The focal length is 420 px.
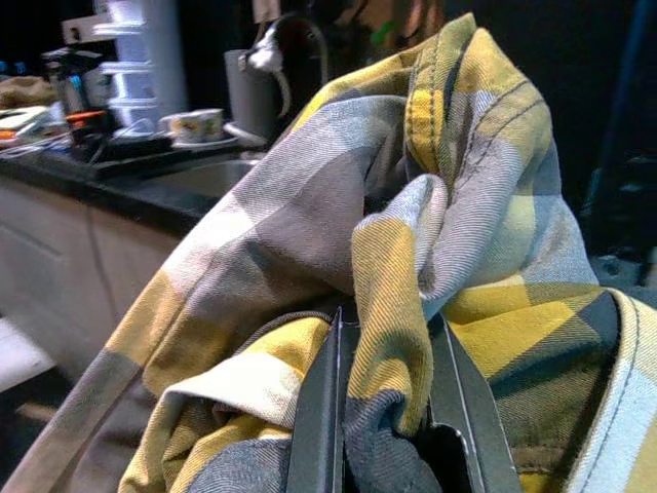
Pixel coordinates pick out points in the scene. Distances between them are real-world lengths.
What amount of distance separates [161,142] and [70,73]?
1.699 ft

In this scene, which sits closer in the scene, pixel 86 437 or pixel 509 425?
pixel 509 425

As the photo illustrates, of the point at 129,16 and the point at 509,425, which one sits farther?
the point at 129,16

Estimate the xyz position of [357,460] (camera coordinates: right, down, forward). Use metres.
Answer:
(0.004, 0.031, 0.060)

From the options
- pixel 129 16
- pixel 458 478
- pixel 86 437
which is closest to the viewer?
pixel 458 478

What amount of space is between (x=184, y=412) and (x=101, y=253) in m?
0.850

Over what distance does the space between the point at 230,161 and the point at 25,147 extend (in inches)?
17.29

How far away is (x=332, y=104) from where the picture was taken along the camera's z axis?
0.374 ft

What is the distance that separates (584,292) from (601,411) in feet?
0.093

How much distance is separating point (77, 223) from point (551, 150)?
0.936 meters

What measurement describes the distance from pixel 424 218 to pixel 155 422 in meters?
0.077

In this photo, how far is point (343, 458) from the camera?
61 millimetres

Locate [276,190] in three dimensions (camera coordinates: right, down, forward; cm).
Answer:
(-1.5, -1.4, 11.1)

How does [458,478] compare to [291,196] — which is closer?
[458,478]

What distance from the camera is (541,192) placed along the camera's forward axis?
10.1 centimetres

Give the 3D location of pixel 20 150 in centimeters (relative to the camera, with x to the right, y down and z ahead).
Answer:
(-66.2, -20.0, 88.1)

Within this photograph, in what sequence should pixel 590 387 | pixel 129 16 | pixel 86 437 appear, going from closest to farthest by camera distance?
1. pixel 590 387
2. pixel 86 437
3. pixel 129 16

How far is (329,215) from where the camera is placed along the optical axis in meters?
0.106

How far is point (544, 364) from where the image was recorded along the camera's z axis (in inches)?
3.51

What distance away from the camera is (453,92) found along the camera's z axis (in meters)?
0.100

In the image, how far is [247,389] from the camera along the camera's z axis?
0.088 meters

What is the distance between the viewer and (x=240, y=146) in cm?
94.1

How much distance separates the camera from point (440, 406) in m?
0.065
